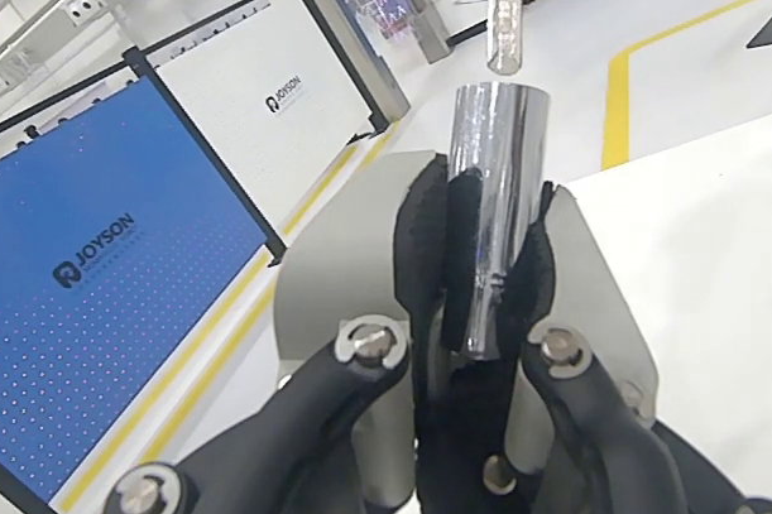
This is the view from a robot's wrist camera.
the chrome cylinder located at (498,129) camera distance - 12 centimeters.
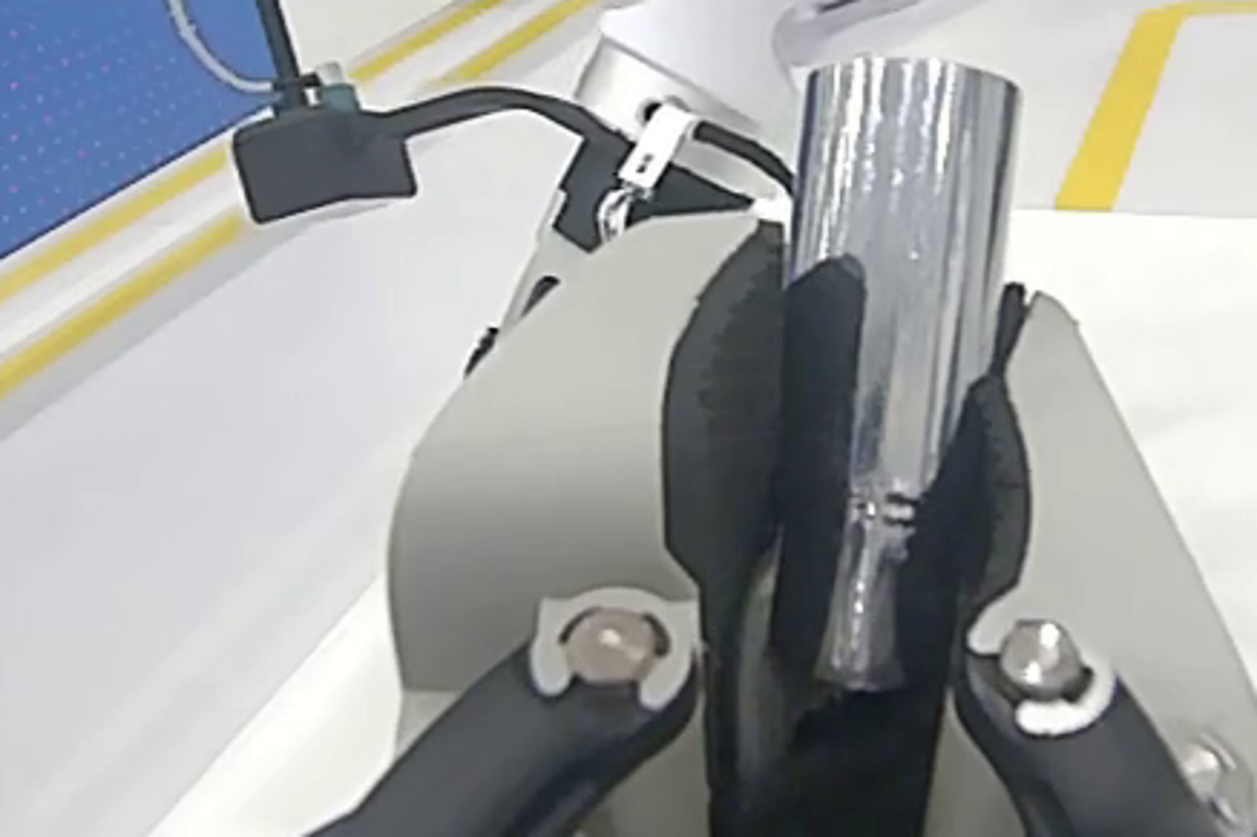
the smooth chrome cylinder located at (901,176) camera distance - 12 centimeters.
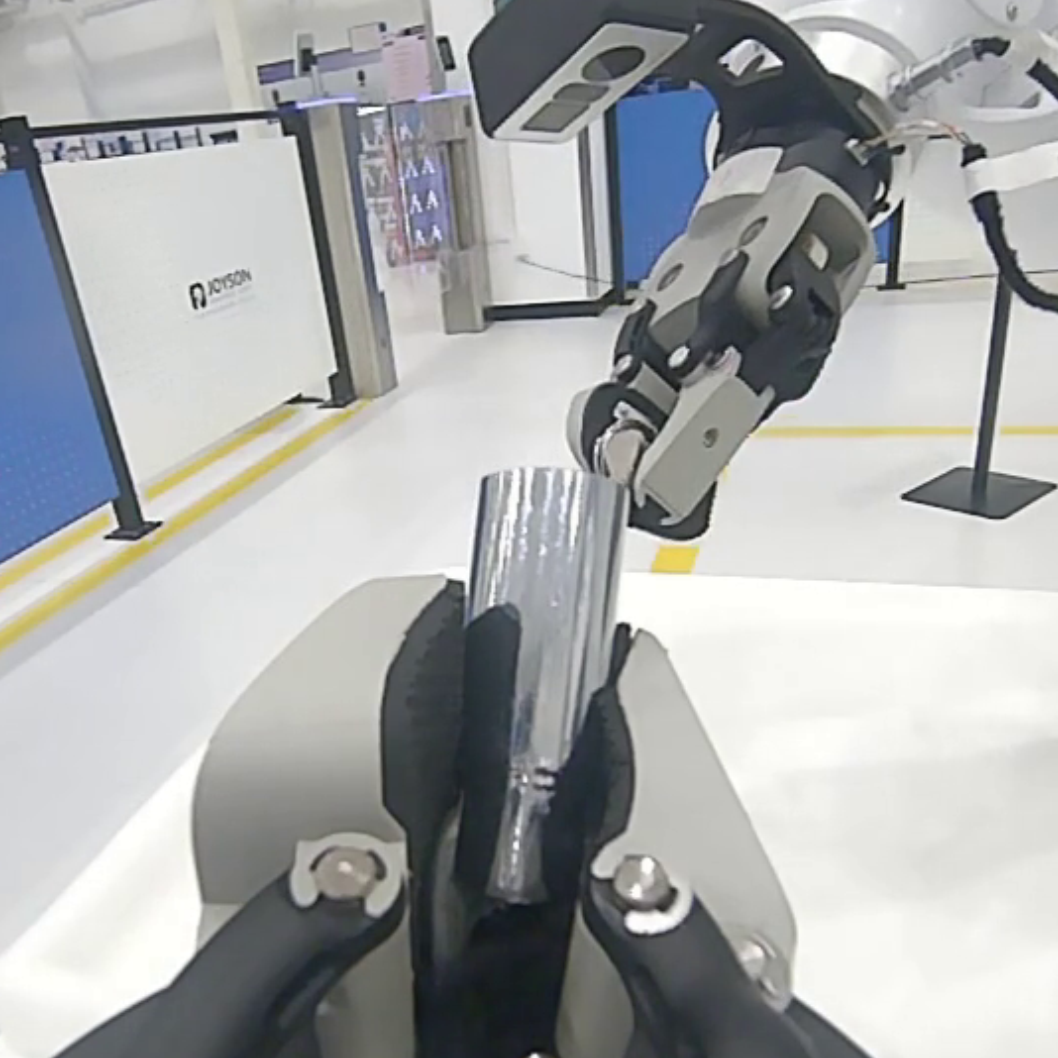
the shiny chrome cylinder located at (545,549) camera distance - 12 centimeters.
